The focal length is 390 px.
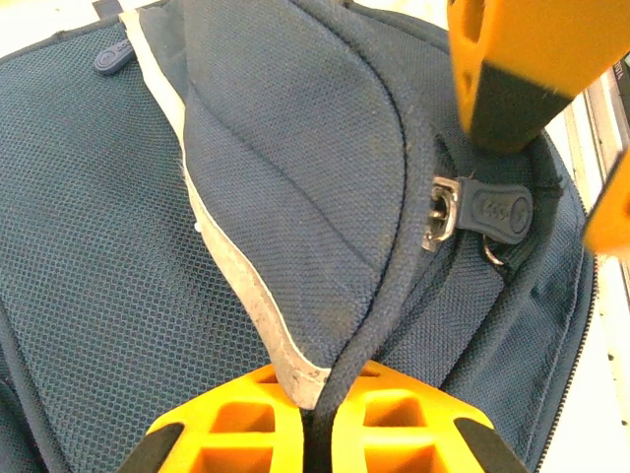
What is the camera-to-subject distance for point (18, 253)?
0.416 ft

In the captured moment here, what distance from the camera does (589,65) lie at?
0.077 metres

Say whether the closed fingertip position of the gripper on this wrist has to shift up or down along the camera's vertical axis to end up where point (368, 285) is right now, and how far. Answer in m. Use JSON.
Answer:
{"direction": "up", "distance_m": 0.026}

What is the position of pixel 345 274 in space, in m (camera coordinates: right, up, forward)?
(0.006, -0.007, 0.073)

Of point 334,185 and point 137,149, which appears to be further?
point 137,149

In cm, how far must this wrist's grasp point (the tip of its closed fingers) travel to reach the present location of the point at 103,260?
8.1

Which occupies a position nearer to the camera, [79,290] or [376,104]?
[376,104]

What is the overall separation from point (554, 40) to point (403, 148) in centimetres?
3.6

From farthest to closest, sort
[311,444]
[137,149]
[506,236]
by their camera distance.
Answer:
1. [137,149]
2. [506,236]
3. [311,444]

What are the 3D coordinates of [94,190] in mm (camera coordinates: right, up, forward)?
(-78, 16, 137)

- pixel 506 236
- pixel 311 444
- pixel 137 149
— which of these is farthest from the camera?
pixel 137 149

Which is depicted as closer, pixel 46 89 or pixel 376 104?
pixel 376 104

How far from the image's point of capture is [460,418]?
0.204 ft

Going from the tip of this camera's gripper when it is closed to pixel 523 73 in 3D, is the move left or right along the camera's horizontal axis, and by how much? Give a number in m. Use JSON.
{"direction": "right", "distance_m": 0.041}

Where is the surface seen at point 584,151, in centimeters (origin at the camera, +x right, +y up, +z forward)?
(19.0, 5.9, 26.7)

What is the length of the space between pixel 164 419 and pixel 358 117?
6.5 cm

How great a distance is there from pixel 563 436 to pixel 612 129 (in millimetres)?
216

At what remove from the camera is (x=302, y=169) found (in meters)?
0.083

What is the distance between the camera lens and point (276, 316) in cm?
7.8

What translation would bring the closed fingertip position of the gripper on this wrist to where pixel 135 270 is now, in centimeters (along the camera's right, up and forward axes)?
(-5.8, 2.4, 2.9)

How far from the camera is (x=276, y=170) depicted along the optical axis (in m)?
0.087

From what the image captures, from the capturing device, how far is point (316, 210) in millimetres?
80

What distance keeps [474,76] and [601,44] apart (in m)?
0.023

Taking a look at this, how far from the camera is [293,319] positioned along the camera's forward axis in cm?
7.5

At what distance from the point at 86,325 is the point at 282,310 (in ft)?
0.243

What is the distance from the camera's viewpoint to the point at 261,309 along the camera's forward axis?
0.267 feet
